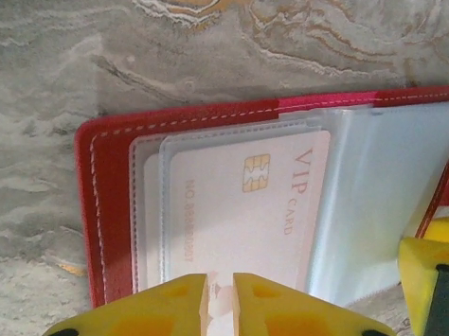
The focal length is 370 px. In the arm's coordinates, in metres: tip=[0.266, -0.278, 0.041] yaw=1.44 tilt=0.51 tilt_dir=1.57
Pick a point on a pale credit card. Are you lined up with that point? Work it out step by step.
Pale credit card: pixel (240, 201)
Where the gripper would land: (184, 248)
Offset right in the image ≈ 0.019 m
Offset up in the image ≈ 0.012 m
Image right, in the arm's axes = (cos(yaw), sin(yaw)) = (cos(1.44), sin(1.44)) = (0.130, 0.991)
Image up, in the arm's axes = (-sin(yaw), cos(yaw)) = (-0.991, 0.130)
Move = offset right · image right + offset up · image up = 0.019 · (0.130, 0.991) + 0.012 · (-0.991, 0.130) = (-0.009, 0.020) m
Target = tip + move = (0.266, -0.278) + (-0.009, 0.020) = (0.257, -0.258) m
Distance to move = √((-0.009)² + 0.020²) = 0.022 m
Lined up (within 0.02 m)? 0.022 ≥ 0.02, so no
